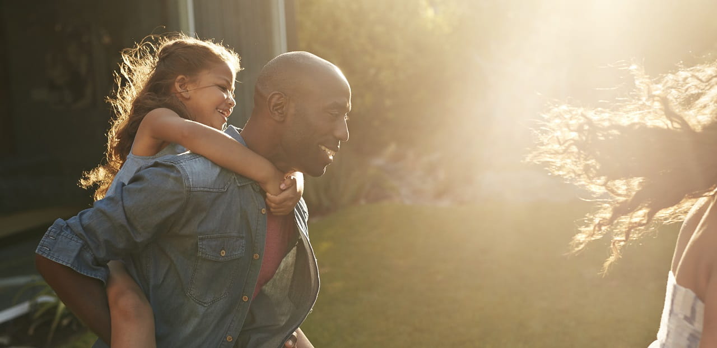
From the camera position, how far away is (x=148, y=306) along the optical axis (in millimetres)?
2014

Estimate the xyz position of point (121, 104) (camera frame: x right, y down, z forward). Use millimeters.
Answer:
(-1113, -325, 3025)

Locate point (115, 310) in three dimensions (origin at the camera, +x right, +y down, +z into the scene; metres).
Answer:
(-0.74, 0.41, 1.97)

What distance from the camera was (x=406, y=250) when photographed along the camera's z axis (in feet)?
25.2

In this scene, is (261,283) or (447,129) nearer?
(261,283)

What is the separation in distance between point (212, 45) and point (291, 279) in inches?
43.7

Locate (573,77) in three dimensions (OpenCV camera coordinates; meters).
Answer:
(4.14, -1.85, 12.38)

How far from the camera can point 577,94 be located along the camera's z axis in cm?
1170

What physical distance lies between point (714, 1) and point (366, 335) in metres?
5.76

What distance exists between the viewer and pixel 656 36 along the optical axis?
800cm

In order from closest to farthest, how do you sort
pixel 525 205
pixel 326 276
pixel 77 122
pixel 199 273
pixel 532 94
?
pixel 199 273
pixel 326 276
pixel 525 205
pixel 77 122
pixel 532 94

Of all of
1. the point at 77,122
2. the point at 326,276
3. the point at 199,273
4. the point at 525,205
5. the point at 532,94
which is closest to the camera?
the point at 199,273

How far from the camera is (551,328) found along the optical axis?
534cm

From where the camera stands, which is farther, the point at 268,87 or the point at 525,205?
the point at 525,205

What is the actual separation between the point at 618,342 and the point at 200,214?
4108 millimetres

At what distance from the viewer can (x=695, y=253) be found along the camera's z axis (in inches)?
78.2

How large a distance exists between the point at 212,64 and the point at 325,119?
2.82 feet

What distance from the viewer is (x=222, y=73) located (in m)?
2.80

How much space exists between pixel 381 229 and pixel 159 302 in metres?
6.59

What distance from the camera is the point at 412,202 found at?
35.0ft

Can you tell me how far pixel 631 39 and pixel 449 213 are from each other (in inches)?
133

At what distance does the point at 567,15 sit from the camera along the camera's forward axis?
13547 mm

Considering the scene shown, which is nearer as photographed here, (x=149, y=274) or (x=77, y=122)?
(x=149, y=274)
